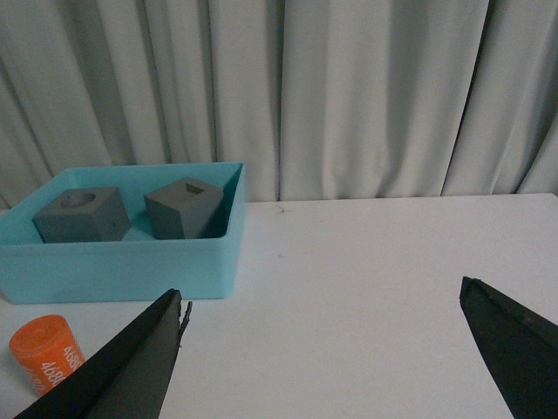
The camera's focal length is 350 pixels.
gripper-frame offset to the orange cylinder? Round it. Reply in plain English.
To get to the orange cylinder: 22cm to the left, 19cm down and 13cm forward.
